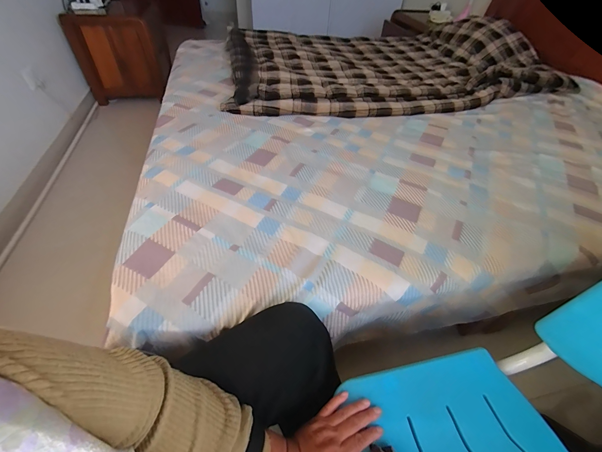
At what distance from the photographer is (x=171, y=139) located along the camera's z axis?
869 millimetres

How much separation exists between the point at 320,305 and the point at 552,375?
85.2cm

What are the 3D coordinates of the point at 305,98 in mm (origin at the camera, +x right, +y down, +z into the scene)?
(17, -459, 1014)

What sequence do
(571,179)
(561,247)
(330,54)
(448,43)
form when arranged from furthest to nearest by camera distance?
(448,43) > (330,54) > (571,179) > (561,247)

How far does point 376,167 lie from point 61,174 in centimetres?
144.7

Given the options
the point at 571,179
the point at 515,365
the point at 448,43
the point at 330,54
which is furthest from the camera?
the point at 448,43

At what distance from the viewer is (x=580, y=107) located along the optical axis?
119.0cm

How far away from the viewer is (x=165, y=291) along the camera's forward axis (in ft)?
1.703

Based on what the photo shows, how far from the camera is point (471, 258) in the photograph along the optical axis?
620mm

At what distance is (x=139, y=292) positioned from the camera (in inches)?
20.25

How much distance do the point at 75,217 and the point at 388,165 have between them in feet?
4.274

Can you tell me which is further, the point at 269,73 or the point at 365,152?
the point at 269,73

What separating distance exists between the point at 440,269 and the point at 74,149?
71.08 inches

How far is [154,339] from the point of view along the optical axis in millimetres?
493

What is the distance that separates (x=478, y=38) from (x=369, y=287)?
61.28 inches

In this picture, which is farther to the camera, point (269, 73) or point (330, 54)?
point (330, 54)

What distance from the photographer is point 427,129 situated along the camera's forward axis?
1.003m

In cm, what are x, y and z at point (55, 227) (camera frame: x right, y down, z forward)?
(-102.0, 0.5, 116.7)

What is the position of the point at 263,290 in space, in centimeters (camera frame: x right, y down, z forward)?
(-7.2, 12.3, 53.4)

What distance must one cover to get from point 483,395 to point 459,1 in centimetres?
254.9

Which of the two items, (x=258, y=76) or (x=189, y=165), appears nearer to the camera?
(x=189, y=165)

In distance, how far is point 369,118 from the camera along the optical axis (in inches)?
40.28

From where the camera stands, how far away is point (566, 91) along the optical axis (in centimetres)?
127.3
